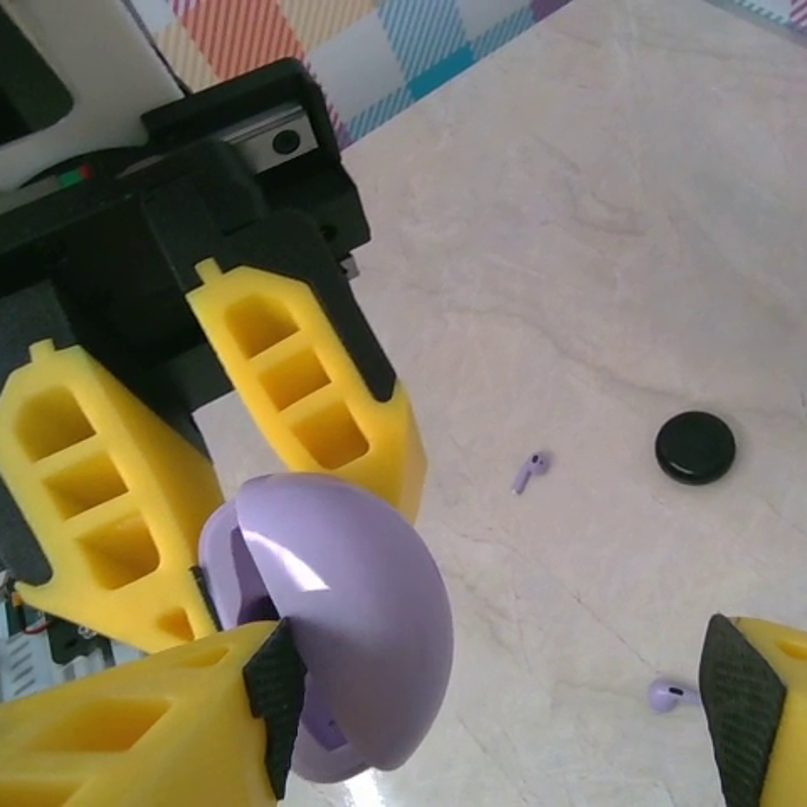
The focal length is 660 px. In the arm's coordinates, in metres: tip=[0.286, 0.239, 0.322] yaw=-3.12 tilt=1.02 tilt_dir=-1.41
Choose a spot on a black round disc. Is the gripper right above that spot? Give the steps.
Black round disc: pixel (696, 448)
Where the gripper would land: (632, 765)
Error right in the picture ≈ 0.060 m
Error up in the picture ≈ 0.174 m
Picture right, in the arm's axes = (cos(yaw), sin(yaw)) = (cos(-3.12), sin(-3.12)) = (-1.000, -0.022)
Picture up, in the arm's axes = (-sin(yaw), cos(yaw)) = (0.022, -1.000)
Move = error right · picture right + error up · picture up = 0.060 · (-1.000, -0.022) + 0.174 · (0.022, -1.000) = (-0.056, -0.175) m
Goal = tip + move = (0.286, 0.239) + (-0.056, -0.175) = (0.230, 0.064) m
Distance to move = √((-0.056)² + (-0.175)²) = 0.184 m
Lined up (within 0.02 m)? 0.184 ≥ 0.02, so no
